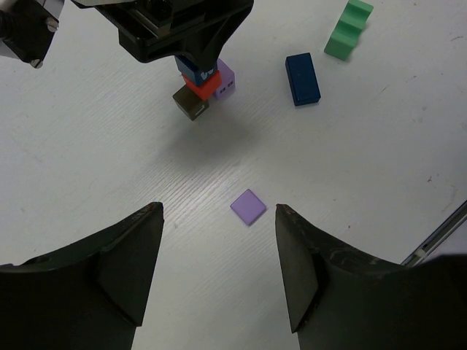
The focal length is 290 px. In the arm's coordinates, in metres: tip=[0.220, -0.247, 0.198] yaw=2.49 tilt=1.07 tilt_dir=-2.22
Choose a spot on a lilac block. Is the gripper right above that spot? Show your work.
Lilac block: pixel (246, 207)
Spot straight below the gripper: (226, 221)
Error right in the image ≈ 0.023 m
Error up in the image ≈ 0.015 m
Image right, in the arm's axes = (cos(yaw), sin(yaw)) = (cos(2.49), sin(2.49)) = (-0.795, 0.606)
Image up, in the arm's axes = (-sin(yaw), cos(yaw)) = (-0.606, -0.795)
Move = error right × image right + error up × image up = 0.023 × (-0.795, 0.606) + 0.015 × (-0.606, -0.795) = (-0.027, 0.002) m
Target = tip + move = (0.220, -0.247) + (-0.027, 0.002) = (0.193, -0.245) m
Length of the move = √((-0.027)² + 0.002²) = 0.027 m
Lined up (within 0.02 m)? 0.027 ≥ 0.02, so no
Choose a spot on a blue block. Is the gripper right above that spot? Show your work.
Blue block: pixel (299, 65)
Spot straight below the gripper: (226, 221)
Error right in the image ≈ 0.088 m
Error up in the image ≈ 0.184 m
Image right, in the arm's axes = (cos(yaw), sin(yaw)) = (cos(2.49), sin(2.49)) = (-0.795, 0.606)
Image up, in the arm's axes = (-sin(yaw), cos(yaw)) = (-0.606, -0.795)
Move = error right × image right + error up × image up = 0.088 × (-0.795, 0.606) + 0.184 × (-0.606, -0.795) = (-0.181, -0.093) m
Target = tip + move = (0.220, -0.247) + (-0.181, -0.093) = (0.039, -0.340) m
Length of the move = √((-0.181)² + (-0.093)²) = 0.203 m
Lined up (within 0.02 m)? 0.203 ≥ 0.02, so no
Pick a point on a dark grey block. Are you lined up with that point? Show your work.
Dark grey block: pixel (190, 103)
Spot straight below the gripper: (226, 221)
Error right in the image ≈ -0.040 m
Error up in the image ≈ 0.132 m
Image right, in the arm's axes = (cos(yaw), sin(yaw)) = (cos(2.49), sin(2.49)) = (-0.795, 0.606)
Image up, in the arm's axes = (-sin(yaw), cos(yaw)) = (-0.606, -0.795)
Move = error right × image right + error up × image up = -0.040 × (-0.795, 0.606) + 0.132 × (-0.606, -0.795) = (-0.048, -0.129) m
Target = tip + move = (0.220, -0.247) + (-0.048, -0.129) = (0.172, -0.376) m
Length of the move = √((-0.048)² + (-0.129)²) = 0.138 m
Lined up (within 0.02 m)? 0.138 ≥ 0.02, so no
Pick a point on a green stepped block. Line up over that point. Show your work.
Green stepped block: pixel (343, 41)
Spot straight below the gripper: (226, 221)
Error right in the image ≈ 0.137 m
Error up in the image ≈ 0.205 m
Image right, in the arm's axes = (cos(yaw), sin(yaw)) = (cos(2.49), sin(2.49)) = (-0.795, 0.606)
Image up, in the arm's axes = (-sin(yaw), cos(yaw)) = (-0.606, -0.795)
Move = error right × image right + error up × image up = 0.137 × (-0.795, 0.606) + 0.205 × (-0.606, -0.795) = (-0.233, -0.080) m
Target = tip + move = (0.220, -0.247) + (-0.233, -0.080) = (-0.013, -0.327) m
Length of the move = √((-0.233)² + (-0.080)²) = 0.246 m
Already lined up (within 0.02 m)? 0.246 ≥ 0.02, so no
